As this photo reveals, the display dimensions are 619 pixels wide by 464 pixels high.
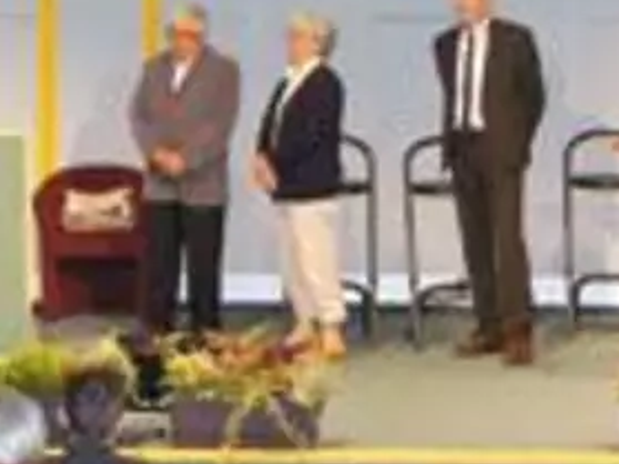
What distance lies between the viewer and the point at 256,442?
8888 mm

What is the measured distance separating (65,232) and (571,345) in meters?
2.00

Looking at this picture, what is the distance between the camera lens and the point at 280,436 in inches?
350

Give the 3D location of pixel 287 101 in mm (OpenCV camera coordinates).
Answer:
(-79, -468, 10814)

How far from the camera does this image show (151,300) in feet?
36.4

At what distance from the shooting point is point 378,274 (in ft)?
40.8

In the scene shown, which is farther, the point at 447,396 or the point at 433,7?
the point at 433,7

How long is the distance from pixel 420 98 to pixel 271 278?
971 mm

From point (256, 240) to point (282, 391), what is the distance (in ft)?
12.3

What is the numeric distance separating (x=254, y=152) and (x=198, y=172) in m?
1.25

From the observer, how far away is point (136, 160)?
12567 millimetres

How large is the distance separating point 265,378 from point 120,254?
286cm

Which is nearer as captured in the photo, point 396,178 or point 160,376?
point 160,376

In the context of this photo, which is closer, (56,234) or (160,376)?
(160,376)

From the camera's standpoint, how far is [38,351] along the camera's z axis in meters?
9.05

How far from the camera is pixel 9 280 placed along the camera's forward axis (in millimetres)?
9533

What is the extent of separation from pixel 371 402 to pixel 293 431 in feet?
3.63

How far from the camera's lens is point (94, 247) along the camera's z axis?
38.3 feet

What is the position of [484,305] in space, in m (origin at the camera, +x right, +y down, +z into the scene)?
(0.63, 0.26, 10.97)

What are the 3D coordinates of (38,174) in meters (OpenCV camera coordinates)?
(-1.14, -0.24, 12.66)

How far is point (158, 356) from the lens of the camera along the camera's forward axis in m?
9.45
